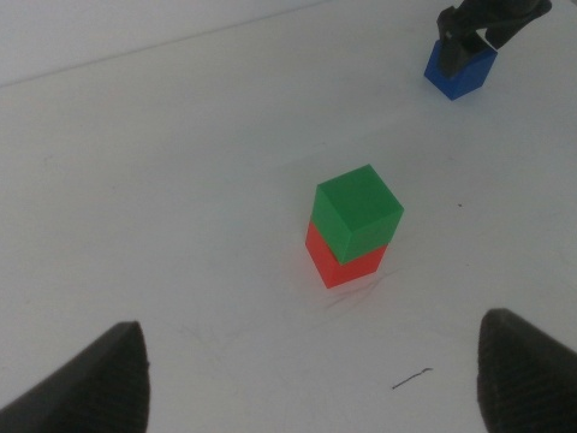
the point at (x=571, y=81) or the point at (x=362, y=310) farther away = The point at (x=571, y=81)
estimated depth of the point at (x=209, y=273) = 495mm
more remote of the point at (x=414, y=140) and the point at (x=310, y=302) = The point at (x=414, y=140)
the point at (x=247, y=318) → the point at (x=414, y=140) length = 273mm
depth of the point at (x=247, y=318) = 471mm
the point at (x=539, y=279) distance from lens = 499mm
